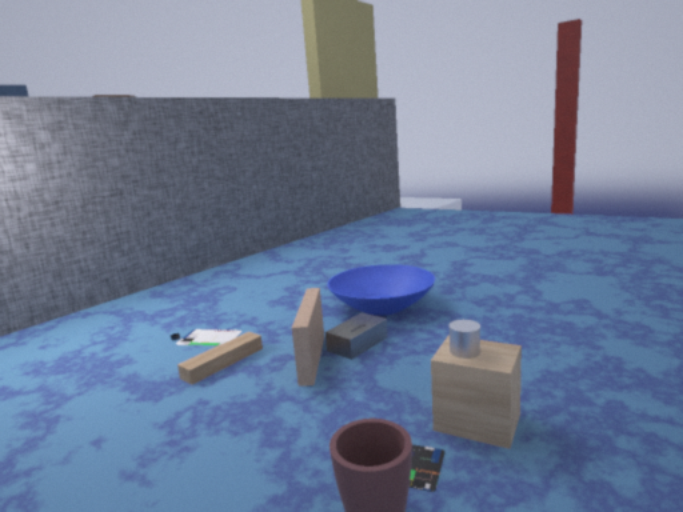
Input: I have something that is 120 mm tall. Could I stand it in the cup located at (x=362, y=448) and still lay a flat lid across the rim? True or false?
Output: False
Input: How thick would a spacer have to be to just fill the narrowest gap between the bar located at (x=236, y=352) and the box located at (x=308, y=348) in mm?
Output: 67 mm
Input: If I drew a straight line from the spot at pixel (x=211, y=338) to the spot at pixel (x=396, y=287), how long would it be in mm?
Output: 325 mm
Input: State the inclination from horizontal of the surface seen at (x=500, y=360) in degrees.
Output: 0°
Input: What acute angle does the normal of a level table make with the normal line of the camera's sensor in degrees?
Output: 75°
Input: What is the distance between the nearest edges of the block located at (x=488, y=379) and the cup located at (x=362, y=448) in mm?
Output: 89 mm
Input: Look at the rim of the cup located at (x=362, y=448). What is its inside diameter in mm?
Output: 52 mm
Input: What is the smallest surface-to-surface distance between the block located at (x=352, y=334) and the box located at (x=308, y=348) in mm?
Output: 8 mm
